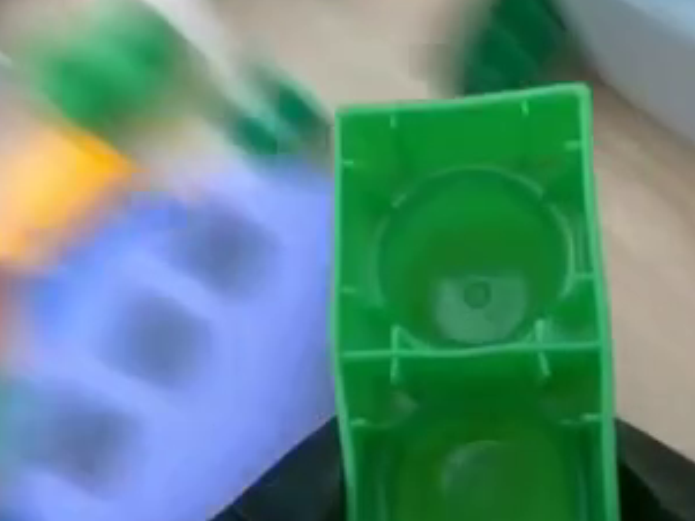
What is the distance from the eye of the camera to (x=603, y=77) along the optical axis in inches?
8.60

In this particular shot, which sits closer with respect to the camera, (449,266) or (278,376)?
(449,266)

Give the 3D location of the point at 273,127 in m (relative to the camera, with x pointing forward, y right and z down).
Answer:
(0.263, -0.025, -0.045)

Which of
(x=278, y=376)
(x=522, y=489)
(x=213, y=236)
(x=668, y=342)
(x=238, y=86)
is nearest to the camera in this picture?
(x=522, y=489)

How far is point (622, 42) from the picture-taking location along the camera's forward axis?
181 mm

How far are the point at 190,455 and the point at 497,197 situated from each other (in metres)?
0.070

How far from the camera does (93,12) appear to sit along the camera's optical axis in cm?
42.5

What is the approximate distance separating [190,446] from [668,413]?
110 mm

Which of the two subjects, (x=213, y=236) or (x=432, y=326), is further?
(x=213, y=236)

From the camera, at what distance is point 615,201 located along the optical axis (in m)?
0.204

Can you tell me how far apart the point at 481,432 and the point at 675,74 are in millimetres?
116

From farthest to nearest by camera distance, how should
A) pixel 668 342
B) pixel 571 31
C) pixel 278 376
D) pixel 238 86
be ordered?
pixel 238 86, pixel 571 31, pixel 668 342, pixel 278 376

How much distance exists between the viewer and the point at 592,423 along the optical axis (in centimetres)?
8.4

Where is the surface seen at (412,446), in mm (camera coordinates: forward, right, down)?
(89, 8, 23)

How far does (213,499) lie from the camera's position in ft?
0.394

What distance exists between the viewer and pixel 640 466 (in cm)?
8.0

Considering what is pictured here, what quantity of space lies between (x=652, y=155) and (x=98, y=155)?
7.75 inches

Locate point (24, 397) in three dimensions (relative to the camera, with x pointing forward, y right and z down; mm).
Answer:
(159, -68, 29)

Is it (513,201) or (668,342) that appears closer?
(513,201)

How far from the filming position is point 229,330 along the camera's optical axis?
137 mm

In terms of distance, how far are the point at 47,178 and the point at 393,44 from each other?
14.3cm

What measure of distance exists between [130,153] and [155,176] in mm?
27

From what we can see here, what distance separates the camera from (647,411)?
0.171 m
